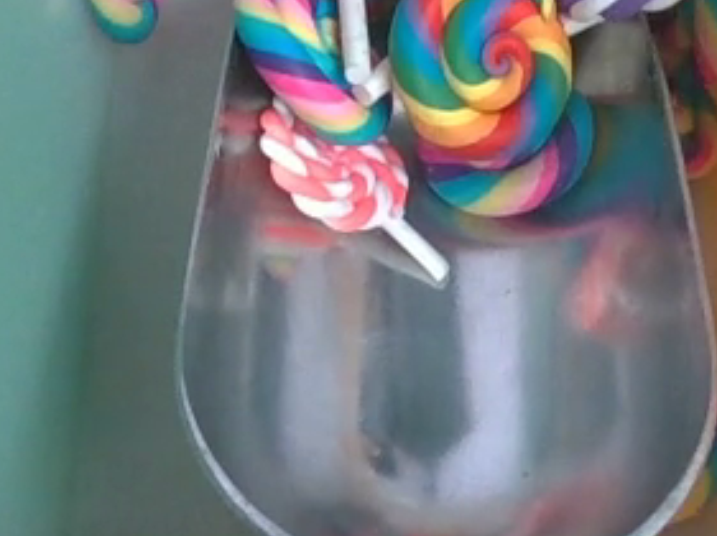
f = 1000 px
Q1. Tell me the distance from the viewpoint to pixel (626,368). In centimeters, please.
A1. 11.8 centimeters

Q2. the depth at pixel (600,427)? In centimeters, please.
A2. 11.5 centimeters

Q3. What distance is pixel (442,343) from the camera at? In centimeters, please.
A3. 13.1 centimeters

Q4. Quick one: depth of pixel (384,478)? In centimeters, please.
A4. 11.8 centimeters

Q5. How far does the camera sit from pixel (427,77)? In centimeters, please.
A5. 12.9 centimeters

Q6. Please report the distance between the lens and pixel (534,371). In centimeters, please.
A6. 12.5 centimeters

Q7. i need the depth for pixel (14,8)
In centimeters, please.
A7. 12.4 centimeters

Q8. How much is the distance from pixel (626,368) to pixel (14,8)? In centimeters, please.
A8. 8.4 centimeters

